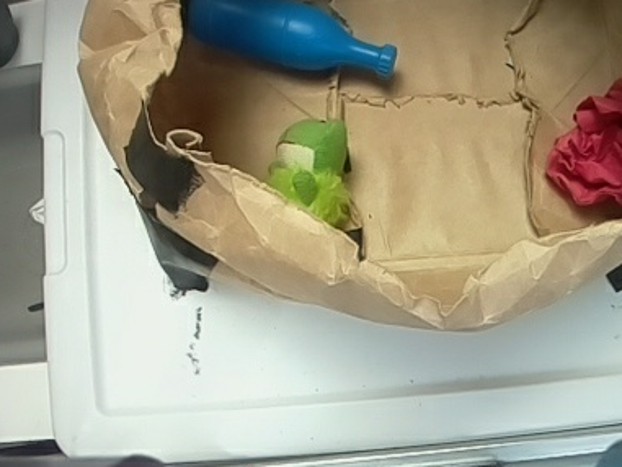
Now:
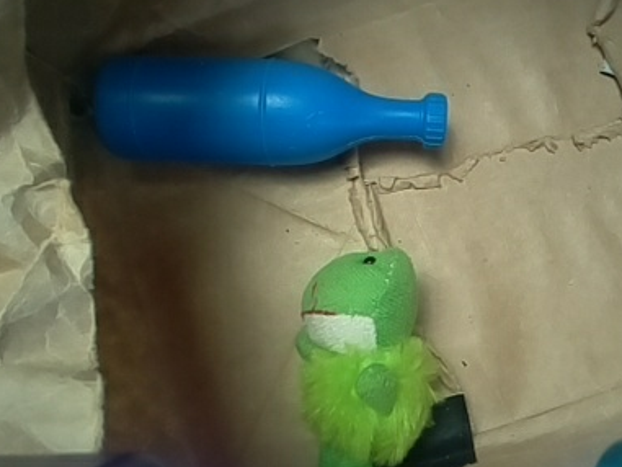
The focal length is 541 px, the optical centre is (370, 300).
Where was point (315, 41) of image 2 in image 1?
[330, 0]
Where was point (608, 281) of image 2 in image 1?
[474, 190]
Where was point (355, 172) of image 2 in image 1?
[333, 83]
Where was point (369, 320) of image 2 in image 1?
[312, 151]
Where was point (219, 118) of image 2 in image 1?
[260, 26]
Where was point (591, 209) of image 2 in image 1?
[476, 144]
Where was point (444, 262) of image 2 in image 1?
[374, 152]
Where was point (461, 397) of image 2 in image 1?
[360, 231]
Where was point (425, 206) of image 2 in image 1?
[372, 116]
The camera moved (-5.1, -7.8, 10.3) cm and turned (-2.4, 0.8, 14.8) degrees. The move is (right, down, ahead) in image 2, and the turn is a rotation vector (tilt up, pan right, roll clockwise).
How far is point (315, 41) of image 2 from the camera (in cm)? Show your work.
Same point in image 1: (330, 0)
Lens distortion: too large to triangulate
Depth ~ 19.6 cm
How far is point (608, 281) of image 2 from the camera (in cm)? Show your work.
Same point in image 1: (474, 190)
Lens distortion: small
Corrected for the turn = (474, 190) rotated by (2.4, -0.8, -14.8) degrees = (433, 144)
Parallax in x = 433 - 608 = -175 px
Pixels from centre = 433 - 370 = 63 px
Depth = (focal length * move right - pixels from centre * move ahead) / parallax = (541 * (-5.1) - 63 * 10.3) / (-175) = (-2759.1 - 648.9) / (-175) = -3408 / (-175) = 19.5 cm
